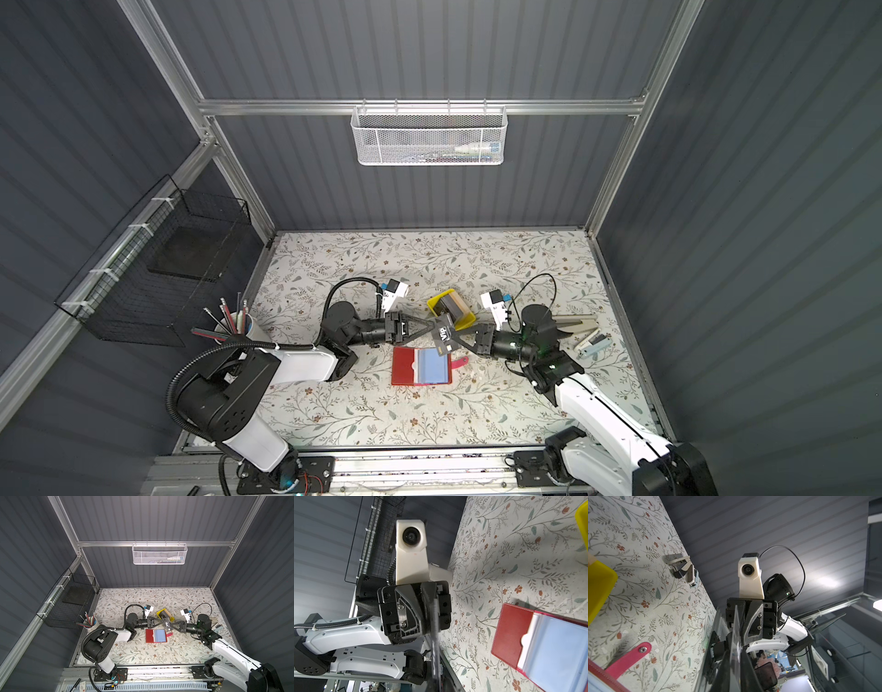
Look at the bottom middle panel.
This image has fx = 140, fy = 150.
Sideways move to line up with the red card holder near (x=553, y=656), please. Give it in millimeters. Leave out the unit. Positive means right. +159
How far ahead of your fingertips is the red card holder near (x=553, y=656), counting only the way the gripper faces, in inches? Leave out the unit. 3.6
